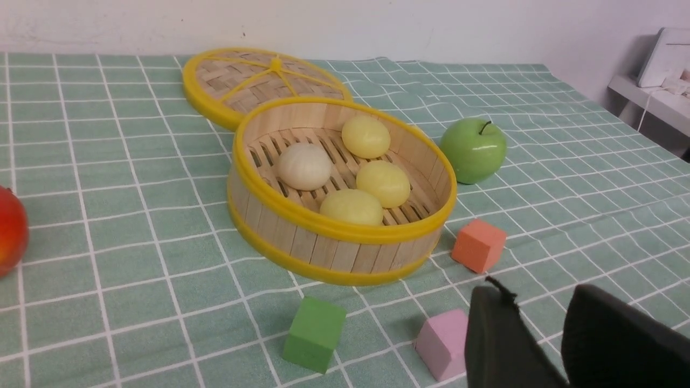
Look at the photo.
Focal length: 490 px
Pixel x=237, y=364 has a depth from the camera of 34.0 centimeters.
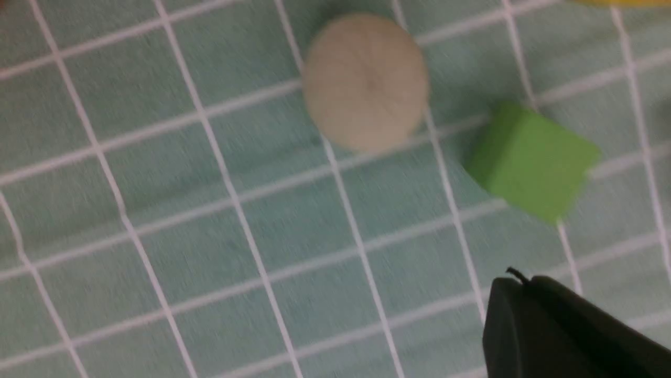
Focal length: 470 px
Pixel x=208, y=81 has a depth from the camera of 20.7 centimeters.
